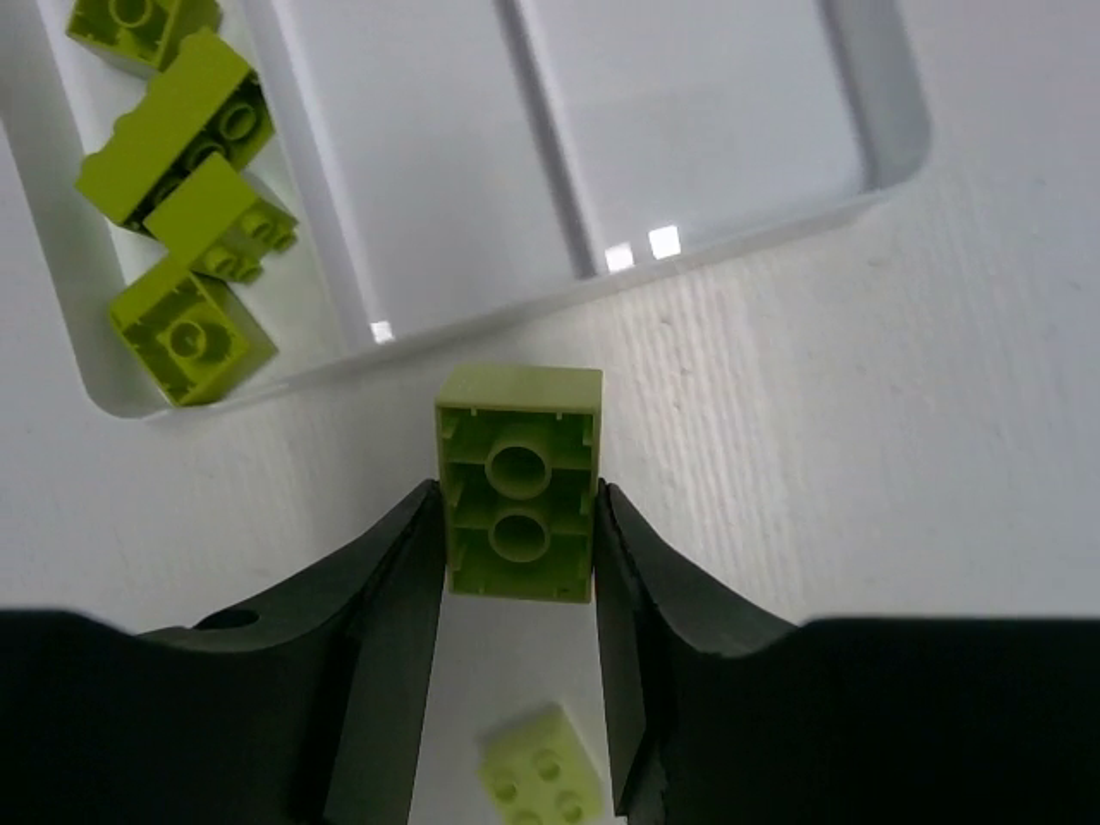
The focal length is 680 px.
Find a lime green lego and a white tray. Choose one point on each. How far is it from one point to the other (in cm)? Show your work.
Lime green lego: pixel (519, 466), depth ≈ 12.9 cm
White tray: pixel (686, 103), depth ≈ 22.5 cm
Offset in the image plane ≈ 12.7 cm
Depth offset = 22.5 - 12.9 = 9.6 cm
Straight-line distance = √(offset in the image plane² + depth offset²) = √(12.7² + 9.6²) = 15.9 cm
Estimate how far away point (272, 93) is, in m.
0.221
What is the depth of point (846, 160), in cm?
22.4
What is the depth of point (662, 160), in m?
0.227
